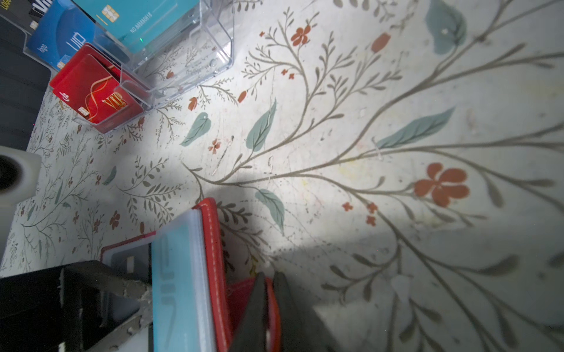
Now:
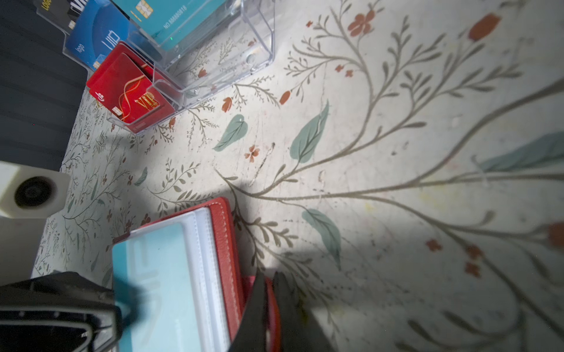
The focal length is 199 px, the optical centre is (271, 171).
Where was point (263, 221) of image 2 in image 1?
[223, 204]
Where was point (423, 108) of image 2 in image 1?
[342, 103]
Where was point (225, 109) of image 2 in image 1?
[191, 108]
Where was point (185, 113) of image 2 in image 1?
[154, 113]
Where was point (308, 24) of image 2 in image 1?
[261, 34]
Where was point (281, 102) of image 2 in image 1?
[239, 100]
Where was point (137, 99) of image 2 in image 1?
[104, 99]
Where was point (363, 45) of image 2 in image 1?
[302, 53]
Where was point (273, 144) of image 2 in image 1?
[232, 137]
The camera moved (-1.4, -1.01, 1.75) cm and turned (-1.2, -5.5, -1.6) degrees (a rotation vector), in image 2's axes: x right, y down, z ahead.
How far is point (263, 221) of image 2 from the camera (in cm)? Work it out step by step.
Same point in image 1: (223, 204)
Lens distortion: small
Without the rotation = (223, 204) rotated by (1.2, 5.5, 1.6) degrees = (242, 198)
Shift in y = 198 - 221 = -23 px
Pixels from centre = 198 - 171 = 27 px
Depth = (focal length * move down - pixels from centre * move ahead) / shift = (199 * (-1.01) - 27 * 1.75) / (-23) = (-200.99 - 47.25) / (-23) = -248.24 / (-23) = 10.8 cm
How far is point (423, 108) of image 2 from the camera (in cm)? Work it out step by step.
Same point in image 1: (342, 103)
Lens distortion: small
Without the rotation = (342, 103) rotated by (1.2, 5.5, 1.6) degrees = (367, 98)
Shift in x = 367 - 423 = -56 px
Pixels from centre = 367 - 271 = 96 px
Depth = (focal length * move right - pixels from centre * move ahead) / shift = (199 * (-1.4) - 96 * 1.75) / (-56) = (-278.6 - 168) / (-56) = -446.6 / (-56) = 8.0 cm
